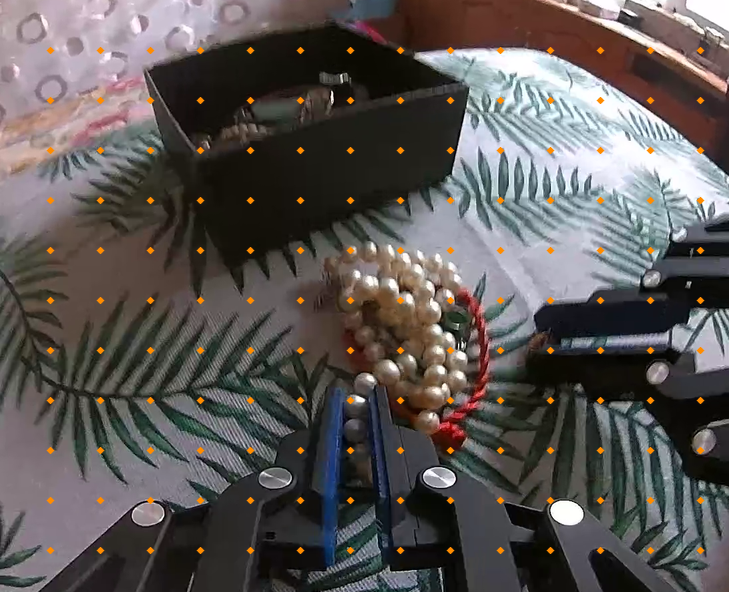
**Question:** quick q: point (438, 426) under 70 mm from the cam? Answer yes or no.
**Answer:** no

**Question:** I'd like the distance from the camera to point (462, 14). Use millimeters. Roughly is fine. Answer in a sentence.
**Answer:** I'd say 1339 mm.

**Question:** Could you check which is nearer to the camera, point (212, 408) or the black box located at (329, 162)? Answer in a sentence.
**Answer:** Point (212, 408) sits closer.

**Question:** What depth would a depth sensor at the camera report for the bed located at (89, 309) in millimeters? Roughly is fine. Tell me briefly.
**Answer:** Approximately 151 mm.

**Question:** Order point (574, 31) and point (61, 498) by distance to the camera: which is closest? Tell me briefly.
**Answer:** Closer: point (61, 498)

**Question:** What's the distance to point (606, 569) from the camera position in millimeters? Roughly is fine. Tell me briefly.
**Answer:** 48 mm.

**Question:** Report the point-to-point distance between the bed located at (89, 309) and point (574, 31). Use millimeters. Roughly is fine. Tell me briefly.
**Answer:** Straight line: 1467 mm.

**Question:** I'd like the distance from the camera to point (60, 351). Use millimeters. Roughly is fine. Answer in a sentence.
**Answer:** Its depth is about 137 mm.

